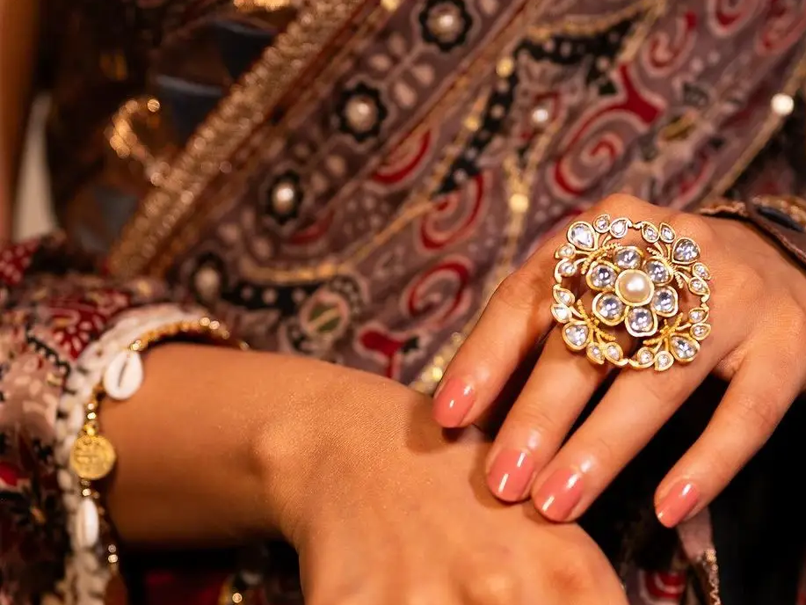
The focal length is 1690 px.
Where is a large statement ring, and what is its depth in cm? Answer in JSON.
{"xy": [631, 295], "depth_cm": 45.1}
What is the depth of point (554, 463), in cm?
45.4
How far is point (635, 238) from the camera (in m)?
0.468
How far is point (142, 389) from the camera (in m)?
0.527
